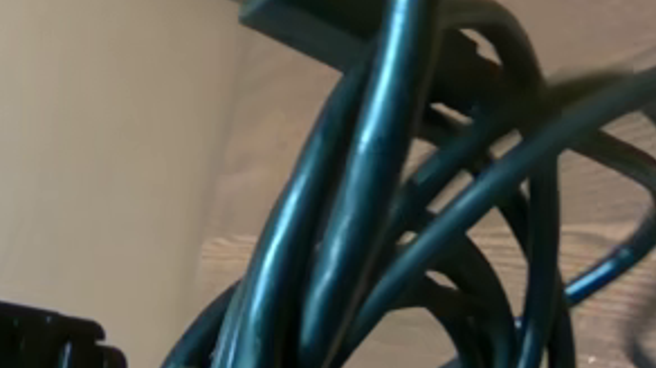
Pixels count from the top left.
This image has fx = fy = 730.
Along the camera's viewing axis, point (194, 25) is 111.0cm out.
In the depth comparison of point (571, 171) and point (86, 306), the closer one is point (571, 171).
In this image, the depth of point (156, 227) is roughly 105.1cm.
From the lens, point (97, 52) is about 103.5cm away.
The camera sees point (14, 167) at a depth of 96.8cm.
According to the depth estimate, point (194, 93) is 109.8cm from the camera.
